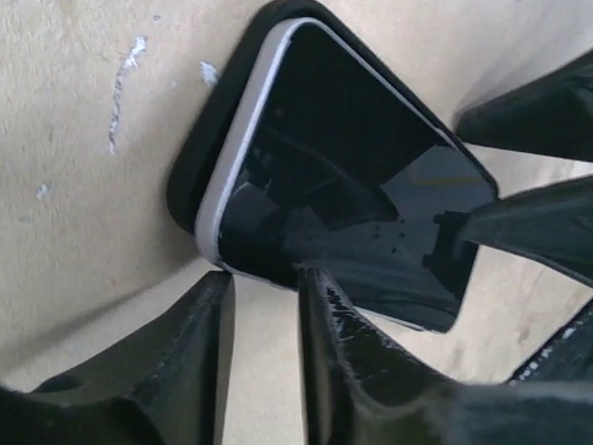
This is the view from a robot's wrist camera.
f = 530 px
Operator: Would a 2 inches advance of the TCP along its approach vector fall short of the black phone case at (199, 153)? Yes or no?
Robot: no
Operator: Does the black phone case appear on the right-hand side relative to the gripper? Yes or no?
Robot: no
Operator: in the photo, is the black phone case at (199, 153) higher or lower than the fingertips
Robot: higher
